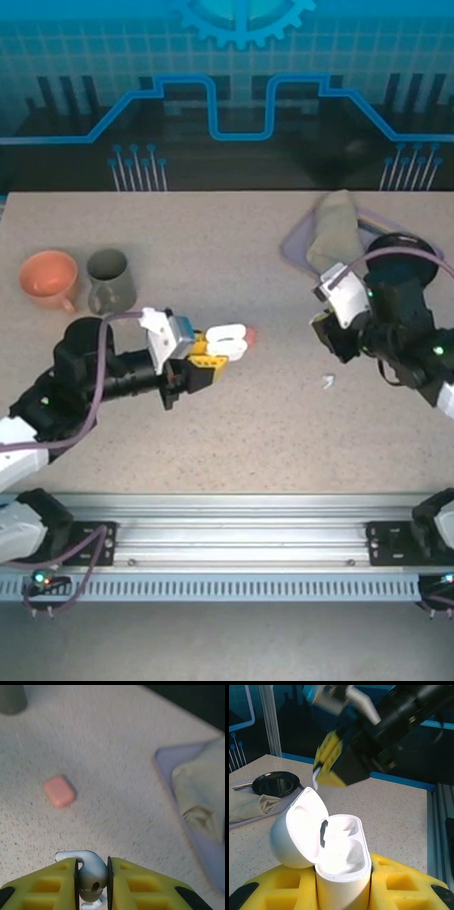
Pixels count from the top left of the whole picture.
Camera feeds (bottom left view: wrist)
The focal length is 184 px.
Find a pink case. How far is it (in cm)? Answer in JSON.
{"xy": [59, 791], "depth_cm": 32.5}
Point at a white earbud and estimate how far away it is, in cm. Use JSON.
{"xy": [91, 877], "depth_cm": 8.0}
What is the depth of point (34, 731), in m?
0.406
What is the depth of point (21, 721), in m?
0.415
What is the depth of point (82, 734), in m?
0.413
